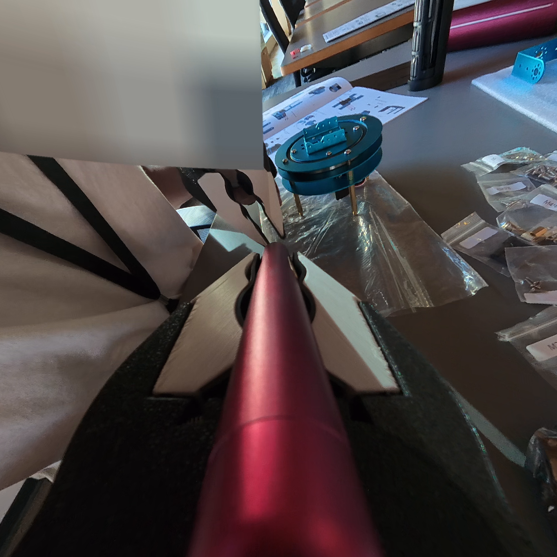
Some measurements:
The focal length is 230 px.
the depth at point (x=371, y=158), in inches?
9.8 in.
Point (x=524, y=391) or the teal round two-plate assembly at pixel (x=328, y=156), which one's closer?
Point (x=524, y=391).
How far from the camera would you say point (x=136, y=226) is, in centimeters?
26.1 cm.
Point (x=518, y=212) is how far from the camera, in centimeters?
20.7 cm.
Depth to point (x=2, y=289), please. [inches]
6.0 in.
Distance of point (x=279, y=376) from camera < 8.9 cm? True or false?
True.
